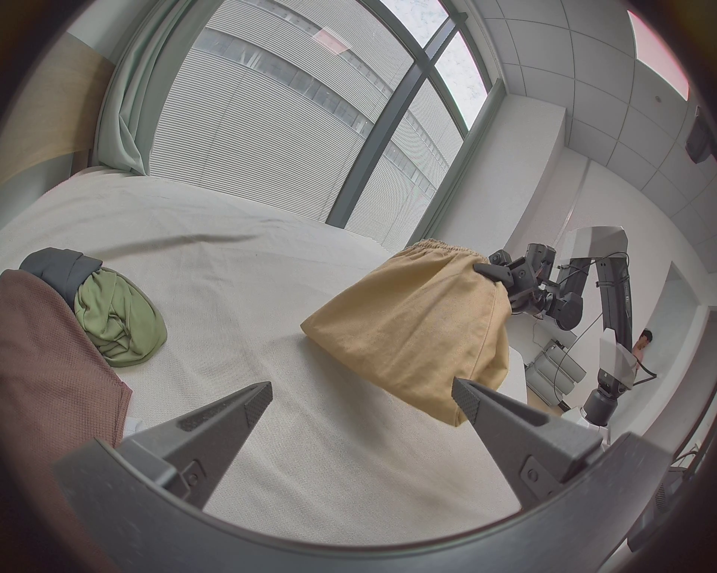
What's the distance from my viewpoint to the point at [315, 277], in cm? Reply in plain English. The point at [315, 277] lies at roughly 50.6 centimeters from the camera.
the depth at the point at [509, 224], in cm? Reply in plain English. The distance between the lens and the point at [509, 224] is 154.4 centimeters.
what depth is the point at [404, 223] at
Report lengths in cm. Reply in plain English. Looking through the camera, the point at [404, 223] is about 190.7 centimeters away.
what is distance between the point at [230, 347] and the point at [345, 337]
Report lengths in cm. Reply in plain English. Straight-line distance, the point at [230, 347] to the point at [345, 337]: 15.1 centimeters.
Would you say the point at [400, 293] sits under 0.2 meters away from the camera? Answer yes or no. No.
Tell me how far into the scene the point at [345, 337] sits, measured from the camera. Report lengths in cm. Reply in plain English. The range from the camera to the point at [345, 337] is 23.8 centimeters.
